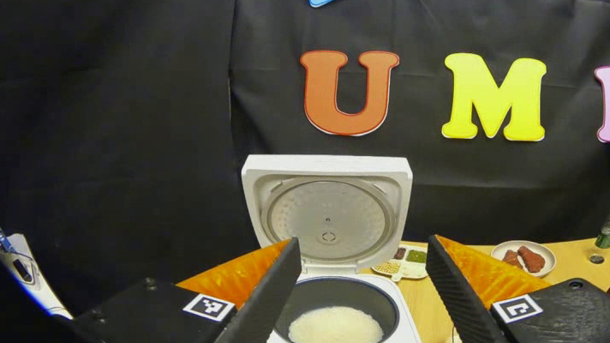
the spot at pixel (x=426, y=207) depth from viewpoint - 31.0 inches
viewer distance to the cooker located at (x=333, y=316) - 17.0 inches
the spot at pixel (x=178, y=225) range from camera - 33.8 inches
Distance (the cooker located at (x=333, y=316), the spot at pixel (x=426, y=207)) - 20.3 inches
